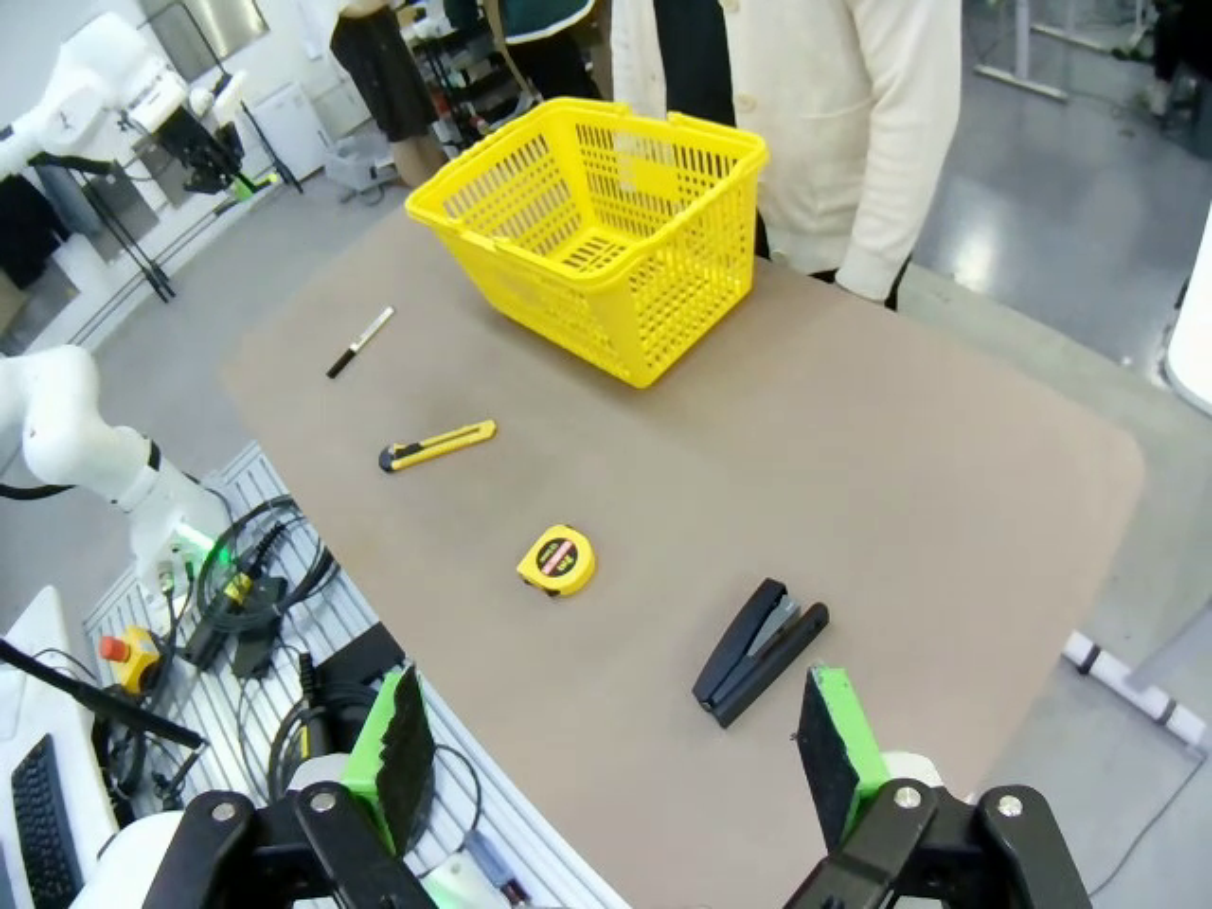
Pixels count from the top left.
spatial distance the pen @ <372, 330> to the stapler @ <771, 625>: 0.702m
measured depth of the stapler: 0.512m
the stapler width, estimated: 0.053m
